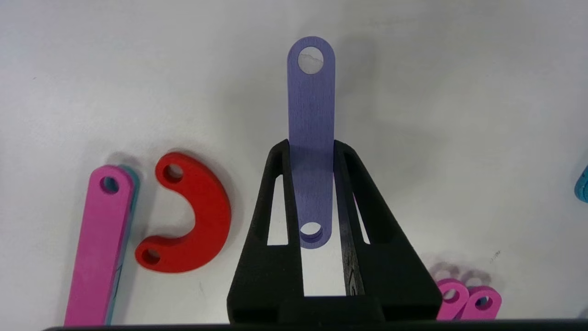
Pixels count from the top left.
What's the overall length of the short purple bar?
9.1 centimetres

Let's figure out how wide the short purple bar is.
1.9 centimetres

